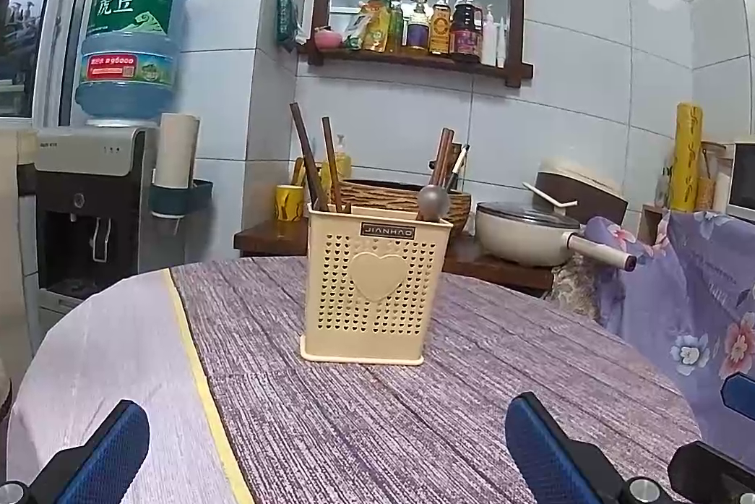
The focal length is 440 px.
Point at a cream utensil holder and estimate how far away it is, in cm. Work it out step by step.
Location: (374, 262)
Edges: (307, 282), (436, 290)
Span in pixels = sqrt((436 - 307)^2 + (290 - 282)^2) = 129 px
Real span ≈ 13.1 cm
Distance from the camera = focal length * real span / span in pixels = 440 * 13.1 / 129 = 44.7 cm
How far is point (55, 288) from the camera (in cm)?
97.6
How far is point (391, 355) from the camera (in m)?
0.461
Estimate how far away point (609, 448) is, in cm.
31.1
